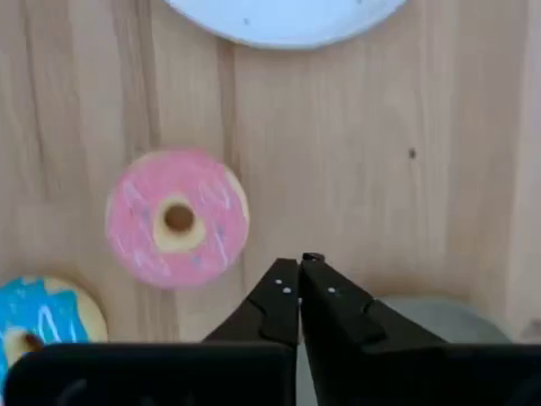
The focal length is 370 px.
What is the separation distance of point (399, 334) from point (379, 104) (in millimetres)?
194

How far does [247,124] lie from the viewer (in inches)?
8.72

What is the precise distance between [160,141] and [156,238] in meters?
0.059

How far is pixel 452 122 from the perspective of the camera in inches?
9.39

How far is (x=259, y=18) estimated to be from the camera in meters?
0.198

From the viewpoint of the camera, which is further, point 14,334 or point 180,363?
point 14,334

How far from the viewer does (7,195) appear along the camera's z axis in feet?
0.693

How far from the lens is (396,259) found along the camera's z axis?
252mm

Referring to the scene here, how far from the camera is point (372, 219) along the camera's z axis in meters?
0.244

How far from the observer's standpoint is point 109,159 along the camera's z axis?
215 mm

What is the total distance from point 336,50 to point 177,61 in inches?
3.72

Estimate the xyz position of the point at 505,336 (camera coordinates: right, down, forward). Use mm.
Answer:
(171, 97, 265)

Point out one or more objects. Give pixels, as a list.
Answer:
- pink-frosted ring donut (177, 220)

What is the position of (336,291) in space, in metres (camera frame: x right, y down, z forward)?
(0.014, 0.019, 0.079)

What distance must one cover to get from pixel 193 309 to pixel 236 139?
115 millimetres

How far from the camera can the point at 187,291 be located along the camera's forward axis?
0.777 feet

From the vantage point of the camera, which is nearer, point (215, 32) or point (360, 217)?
point (215, 32)

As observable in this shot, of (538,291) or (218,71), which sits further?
(538,291)
